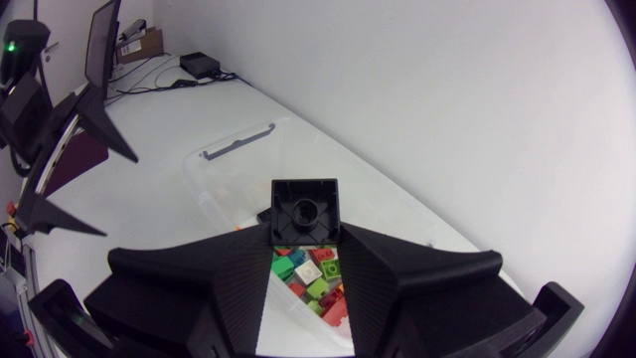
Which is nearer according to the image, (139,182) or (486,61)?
(486,61)

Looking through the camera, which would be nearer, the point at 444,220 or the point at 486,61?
the point at 486,61

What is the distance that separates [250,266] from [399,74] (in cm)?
48.5

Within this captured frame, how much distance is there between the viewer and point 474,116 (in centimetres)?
35.2

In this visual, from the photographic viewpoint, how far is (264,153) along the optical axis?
0.350 metres

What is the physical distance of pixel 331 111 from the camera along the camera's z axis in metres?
0.614

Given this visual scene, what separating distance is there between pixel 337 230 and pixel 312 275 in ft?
0.869

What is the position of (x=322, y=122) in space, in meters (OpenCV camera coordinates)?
(0.039, -0.131, 0.654)

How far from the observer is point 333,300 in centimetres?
27.6

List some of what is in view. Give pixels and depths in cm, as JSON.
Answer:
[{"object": "black brick", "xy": [305, 211], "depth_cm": 10.3}]

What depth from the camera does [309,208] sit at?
0.103m

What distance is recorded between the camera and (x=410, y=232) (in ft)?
0.852

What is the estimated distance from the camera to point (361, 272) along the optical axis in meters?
0.064

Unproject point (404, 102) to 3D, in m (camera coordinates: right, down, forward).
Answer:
(0.212, -0.143, 0.454)

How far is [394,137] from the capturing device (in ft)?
1.678

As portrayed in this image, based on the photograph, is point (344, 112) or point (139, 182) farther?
point (344, 112)

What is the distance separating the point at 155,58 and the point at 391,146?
53.22 inches

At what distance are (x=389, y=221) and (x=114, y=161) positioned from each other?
63.5cm
